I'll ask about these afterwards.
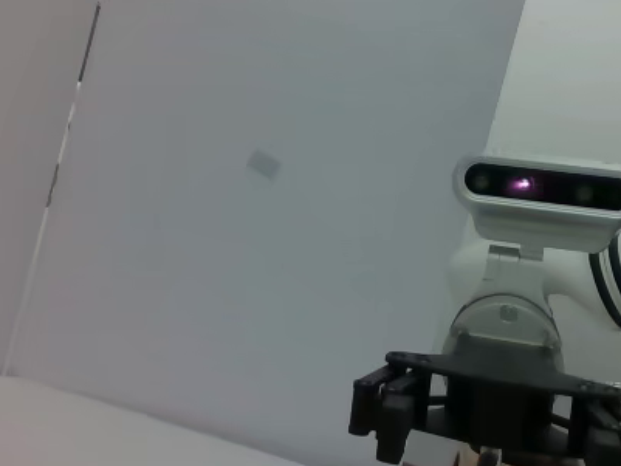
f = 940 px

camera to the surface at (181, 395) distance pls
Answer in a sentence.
It's 0.925 m away.

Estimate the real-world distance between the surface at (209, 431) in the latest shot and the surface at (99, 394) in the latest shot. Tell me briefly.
Roughly 0.116 m in a straight line.

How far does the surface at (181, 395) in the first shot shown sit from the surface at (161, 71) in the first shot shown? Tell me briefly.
0.313 m or so.

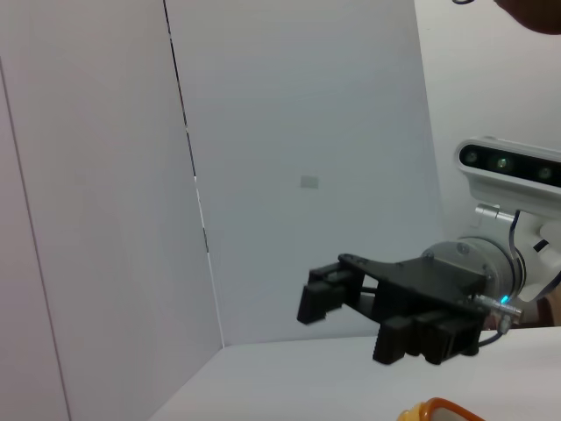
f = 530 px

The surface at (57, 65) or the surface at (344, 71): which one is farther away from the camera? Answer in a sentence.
The surface at (344, 71) lies farther out.

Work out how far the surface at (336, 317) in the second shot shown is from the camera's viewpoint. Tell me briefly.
Estimated at 0.894 m.

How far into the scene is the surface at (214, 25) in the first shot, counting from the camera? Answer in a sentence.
I'd say 0.890 m.

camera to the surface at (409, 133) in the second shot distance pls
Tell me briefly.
Roughly 0.813 m from the viewpoint.

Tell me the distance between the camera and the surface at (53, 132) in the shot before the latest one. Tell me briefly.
Somewhere near 0.902 m.

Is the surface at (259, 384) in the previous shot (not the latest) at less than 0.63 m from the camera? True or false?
False

